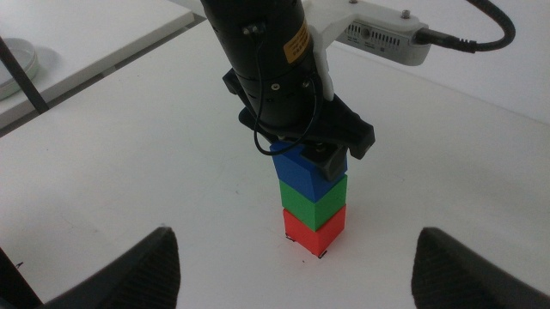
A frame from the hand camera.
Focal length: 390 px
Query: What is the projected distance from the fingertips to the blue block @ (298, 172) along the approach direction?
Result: 218 mm
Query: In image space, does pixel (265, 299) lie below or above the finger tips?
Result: below
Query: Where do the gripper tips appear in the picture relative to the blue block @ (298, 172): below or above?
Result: below
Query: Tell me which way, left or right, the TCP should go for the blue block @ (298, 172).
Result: right
